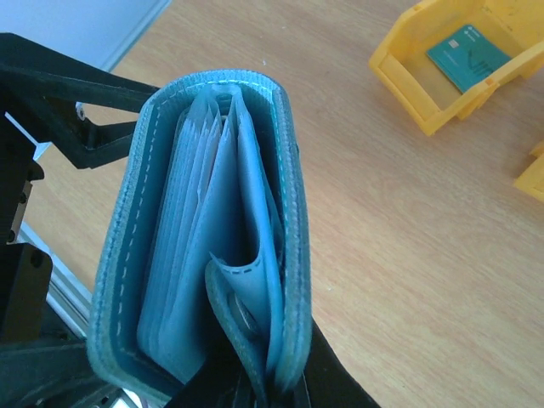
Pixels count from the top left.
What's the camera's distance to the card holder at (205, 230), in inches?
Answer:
2.7 inches
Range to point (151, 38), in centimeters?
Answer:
51.8 centimeters
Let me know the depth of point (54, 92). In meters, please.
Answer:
0.130 meters
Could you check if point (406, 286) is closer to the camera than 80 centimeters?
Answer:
yes
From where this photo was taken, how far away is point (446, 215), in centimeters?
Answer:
37.8 centimeters
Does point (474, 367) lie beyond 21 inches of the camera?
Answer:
no
